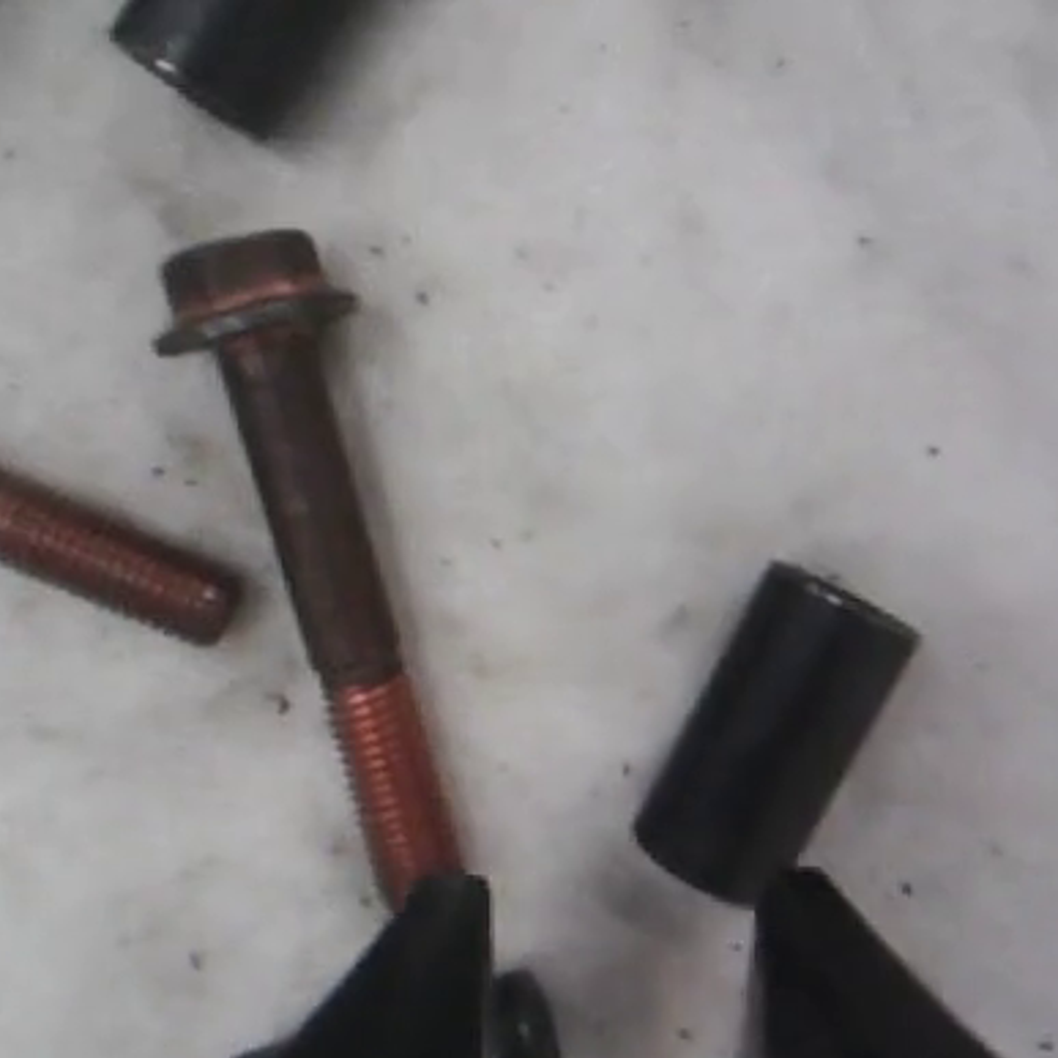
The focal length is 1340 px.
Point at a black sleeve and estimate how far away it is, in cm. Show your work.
Position in the image: (775, 736)
Edge pixels: (690, 885), (850, 592)
Size in the image = √((850 − 690)² + (885 − 592)²) = 334 px
Real size ≈ 3.4 cm
Distance from the camera = focal length × real size ÷ size in the image = 1340 × 3.4 ÷ 334 = 13.6 cm
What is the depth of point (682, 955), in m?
0.153
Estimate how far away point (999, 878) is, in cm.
15.3
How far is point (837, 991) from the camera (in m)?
0.093
